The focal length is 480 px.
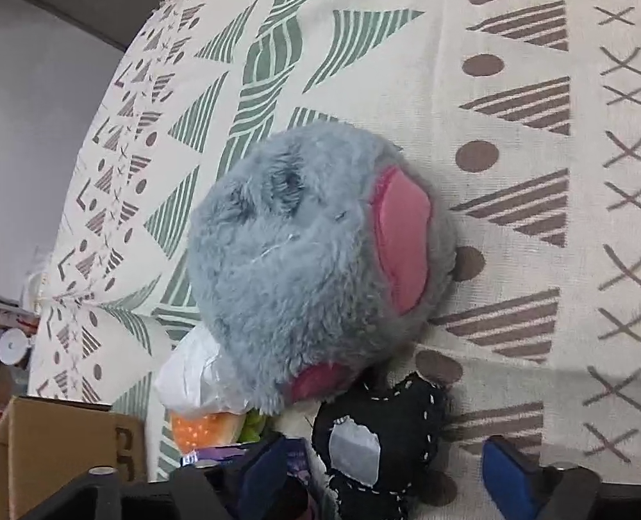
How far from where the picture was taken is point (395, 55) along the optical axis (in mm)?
220

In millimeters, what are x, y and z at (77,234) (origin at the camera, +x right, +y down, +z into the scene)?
(-283, -37, 507)

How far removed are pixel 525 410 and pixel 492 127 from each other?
11.0 cm

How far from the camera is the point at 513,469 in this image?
98 mm

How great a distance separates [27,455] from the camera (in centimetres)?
23.1

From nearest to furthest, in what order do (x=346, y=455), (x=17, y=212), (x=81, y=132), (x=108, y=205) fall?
(x=346, y=455), (x=108, y=205), (x=17, y=212), (x=81, y=132)

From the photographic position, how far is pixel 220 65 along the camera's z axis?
1.188 feet

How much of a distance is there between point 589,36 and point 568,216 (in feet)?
0.282

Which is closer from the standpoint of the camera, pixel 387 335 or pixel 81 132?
pixel 387 335

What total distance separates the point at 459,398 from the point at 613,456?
0.180ft

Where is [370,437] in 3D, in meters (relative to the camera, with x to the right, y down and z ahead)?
(0.014, 0.053, 0.135)

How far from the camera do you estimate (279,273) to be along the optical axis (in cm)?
12.9

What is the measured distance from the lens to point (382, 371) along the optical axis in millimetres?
164

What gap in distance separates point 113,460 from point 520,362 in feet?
0.831

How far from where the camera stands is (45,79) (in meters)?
1.294

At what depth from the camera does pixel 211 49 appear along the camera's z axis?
388mm

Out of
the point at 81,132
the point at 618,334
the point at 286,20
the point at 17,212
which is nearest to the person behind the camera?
the point at 618,334

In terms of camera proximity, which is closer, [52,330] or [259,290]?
[259,290]

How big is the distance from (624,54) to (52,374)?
1.825 ft

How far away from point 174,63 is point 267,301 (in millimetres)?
393

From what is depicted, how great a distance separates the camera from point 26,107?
125.2cm

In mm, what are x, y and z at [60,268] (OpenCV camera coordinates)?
(-313, 0, 515)

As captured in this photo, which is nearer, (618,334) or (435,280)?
(618,334)
